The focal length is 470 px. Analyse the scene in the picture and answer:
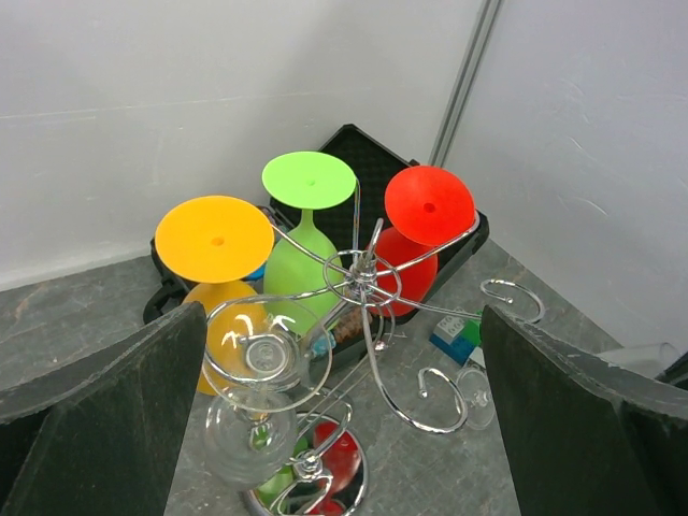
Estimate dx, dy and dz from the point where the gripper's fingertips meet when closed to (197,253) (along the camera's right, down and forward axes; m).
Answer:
(-0.094, -0.022, 0.149)

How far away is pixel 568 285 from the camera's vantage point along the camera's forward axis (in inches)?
35.34

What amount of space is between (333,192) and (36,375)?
1.519ft

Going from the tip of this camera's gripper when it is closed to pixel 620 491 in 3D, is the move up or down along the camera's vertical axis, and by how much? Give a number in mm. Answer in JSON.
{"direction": "down", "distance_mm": 19}

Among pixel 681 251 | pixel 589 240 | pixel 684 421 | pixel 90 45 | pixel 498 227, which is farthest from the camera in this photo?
pixel 498 227

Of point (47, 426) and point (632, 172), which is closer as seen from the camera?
point (47, 426)

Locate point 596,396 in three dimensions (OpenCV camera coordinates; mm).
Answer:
(45, 24, 81)

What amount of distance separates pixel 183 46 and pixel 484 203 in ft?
2.219

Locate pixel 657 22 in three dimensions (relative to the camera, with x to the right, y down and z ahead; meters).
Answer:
(0.462, -0.349, 0.671)

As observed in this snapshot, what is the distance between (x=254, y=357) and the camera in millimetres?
251

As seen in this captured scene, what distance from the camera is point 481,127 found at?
3.199ft

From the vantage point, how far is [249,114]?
29.41 inches

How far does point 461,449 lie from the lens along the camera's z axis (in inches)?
23.36

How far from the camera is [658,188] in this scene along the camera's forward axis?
726 mm

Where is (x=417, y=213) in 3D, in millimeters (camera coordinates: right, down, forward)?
(59, -36, 372)

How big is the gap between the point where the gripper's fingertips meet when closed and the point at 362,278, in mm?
170

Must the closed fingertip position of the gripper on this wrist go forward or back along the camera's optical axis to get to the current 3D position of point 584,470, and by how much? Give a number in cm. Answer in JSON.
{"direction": "back", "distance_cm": 6.5}

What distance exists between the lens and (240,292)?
35.0cm

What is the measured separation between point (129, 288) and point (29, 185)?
19.0cm

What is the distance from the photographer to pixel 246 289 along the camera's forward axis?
35.9 centimetres

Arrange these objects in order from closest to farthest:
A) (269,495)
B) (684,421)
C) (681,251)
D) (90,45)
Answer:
1. (684,421)
2. (269,495)
3. (90,45)
4. (681,251)

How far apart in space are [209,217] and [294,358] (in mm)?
121

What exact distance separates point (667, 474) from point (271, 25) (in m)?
0.730

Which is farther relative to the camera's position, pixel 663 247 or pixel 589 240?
pixel 589 240

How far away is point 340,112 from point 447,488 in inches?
24.93

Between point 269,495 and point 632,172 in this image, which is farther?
point 632,172

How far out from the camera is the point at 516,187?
942mm
